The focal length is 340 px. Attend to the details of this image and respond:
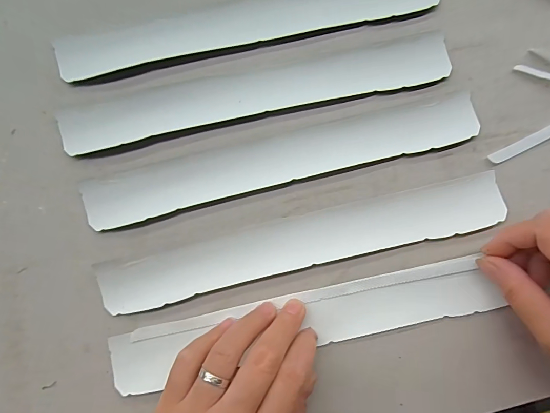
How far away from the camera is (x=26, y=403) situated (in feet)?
0.706

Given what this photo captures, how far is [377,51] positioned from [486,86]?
0.263 ft

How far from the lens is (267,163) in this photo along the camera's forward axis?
0.738ft

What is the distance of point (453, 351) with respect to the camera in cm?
21.1

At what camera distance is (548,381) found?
19.9 centimetres

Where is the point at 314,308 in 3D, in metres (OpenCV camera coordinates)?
(0.026, 0.065, 0.218)

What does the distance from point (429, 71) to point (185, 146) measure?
172mm

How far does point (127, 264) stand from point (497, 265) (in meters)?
0.227

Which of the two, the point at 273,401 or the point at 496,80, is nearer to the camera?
the point at 273,401

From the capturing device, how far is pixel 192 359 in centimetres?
18.8

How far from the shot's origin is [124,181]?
226 millimetres

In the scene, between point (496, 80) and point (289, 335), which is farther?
point (496, 80)

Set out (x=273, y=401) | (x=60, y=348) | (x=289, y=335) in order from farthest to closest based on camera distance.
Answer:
(x=60, y=348)
(x=289, y=335)
(x=273, y=401)

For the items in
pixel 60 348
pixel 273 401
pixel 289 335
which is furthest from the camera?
pixel 60 348

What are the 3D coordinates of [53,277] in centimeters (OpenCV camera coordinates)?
(-13.6, 4.4, 22.3)

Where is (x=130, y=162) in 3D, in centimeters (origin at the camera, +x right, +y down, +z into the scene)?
(-9.2, -2.8, 22.7)

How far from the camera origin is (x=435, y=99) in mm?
229

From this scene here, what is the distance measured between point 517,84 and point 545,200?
83mm

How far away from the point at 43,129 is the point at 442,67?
0.874 ft

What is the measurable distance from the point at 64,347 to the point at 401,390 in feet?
0.687

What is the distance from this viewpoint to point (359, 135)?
0.225 meters

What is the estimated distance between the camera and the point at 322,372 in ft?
0.702

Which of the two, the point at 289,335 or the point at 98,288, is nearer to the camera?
the point at 289,335
